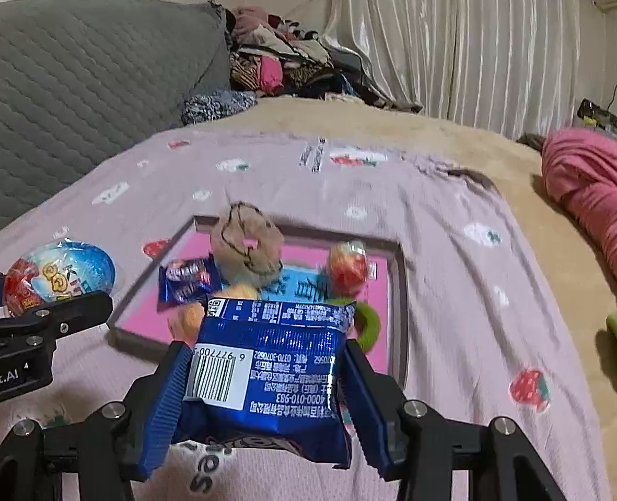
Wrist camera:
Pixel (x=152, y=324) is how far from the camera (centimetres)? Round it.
Close to 32cm.
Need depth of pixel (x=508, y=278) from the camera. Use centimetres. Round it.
41cm.
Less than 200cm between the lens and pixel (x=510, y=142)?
Yep
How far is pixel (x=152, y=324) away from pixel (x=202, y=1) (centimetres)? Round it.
207cm
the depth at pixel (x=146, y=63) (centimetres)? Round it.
90cm.
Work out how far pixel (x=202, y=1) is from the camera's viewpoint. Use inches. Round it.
About 59in from the camera.
